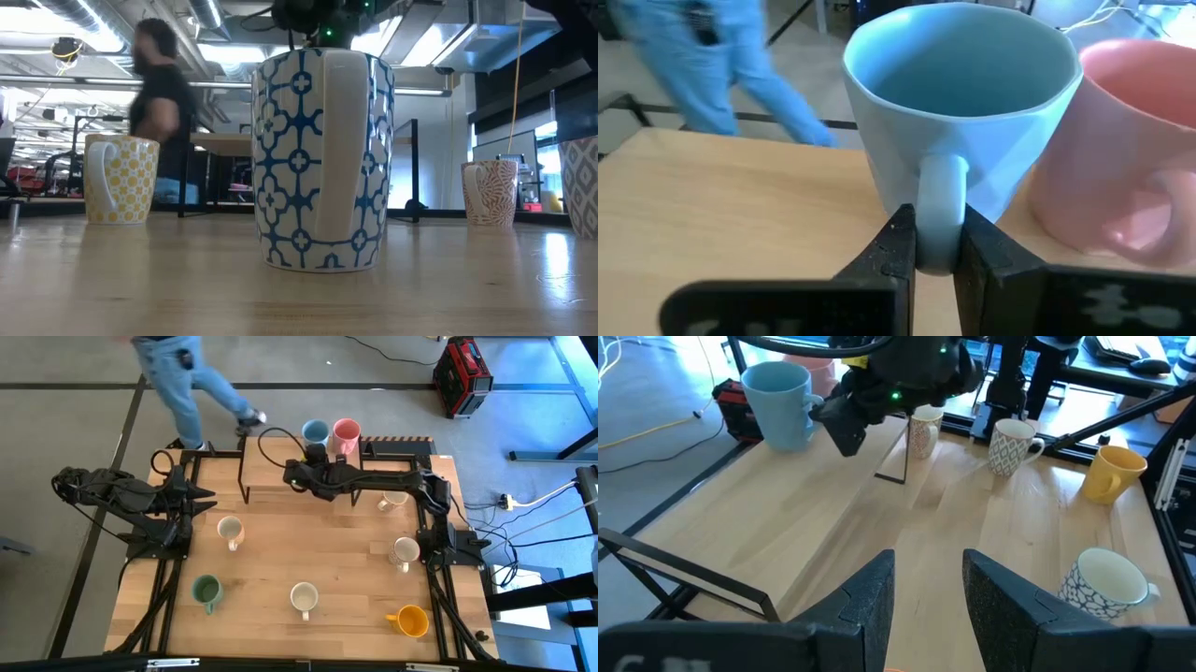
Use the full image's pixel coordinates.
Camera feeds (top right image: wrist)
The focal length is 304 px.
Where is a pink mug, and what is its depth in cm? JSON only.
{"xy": [1126, 168], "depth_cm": 13.2}
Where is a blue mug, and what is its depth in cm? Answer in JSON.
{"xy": [957, 130], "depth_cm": 9.5}
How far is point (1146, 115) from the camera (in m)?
0.116
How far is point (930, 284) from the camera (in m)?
0.164
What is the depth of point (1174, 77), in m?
0.159
